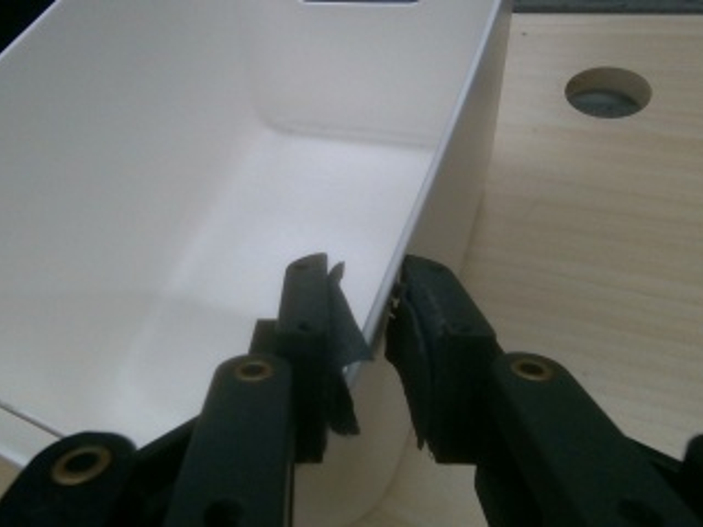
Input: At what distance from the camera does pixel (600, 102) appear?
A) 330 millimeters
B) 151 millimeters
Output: A
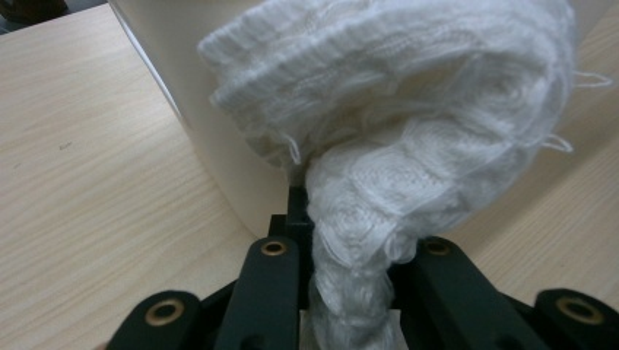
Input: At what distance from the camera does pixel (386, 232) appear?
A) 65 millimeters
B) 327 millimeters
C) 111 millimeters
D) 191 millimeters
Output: A
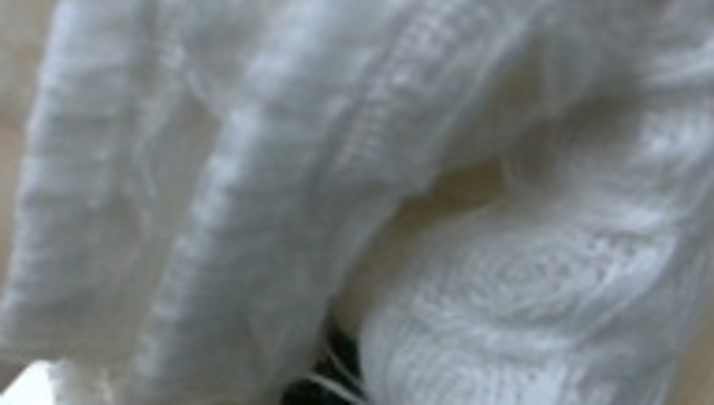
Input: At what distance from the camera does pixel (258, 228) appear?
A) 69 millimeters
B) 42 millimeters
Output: A
